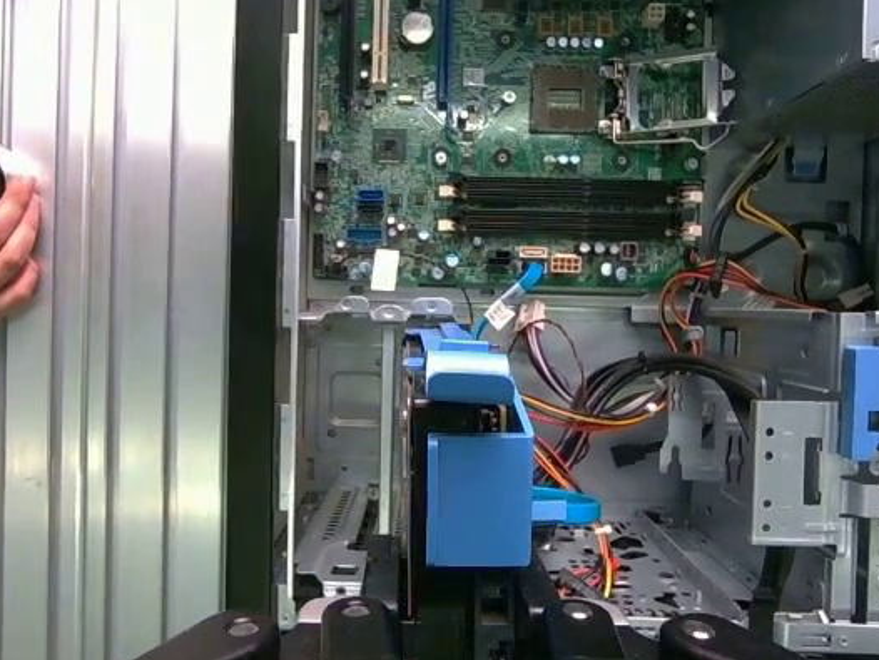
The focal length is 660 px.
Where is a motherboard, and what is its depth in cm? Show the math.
Position in the image: (517, 66)
Endpoints: (316, 97), (707, 97)
Size in the image = 707 - 316 = 391 px
True size ≈ 24.3 cm
Distance from the camera = focal length × true size / size in the image = 660 × 24.3 / 391 = 41.0 cm
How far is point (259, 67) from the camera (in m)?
0.264
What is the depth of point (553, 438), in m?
0.378
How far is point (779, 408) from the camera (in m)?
0.270
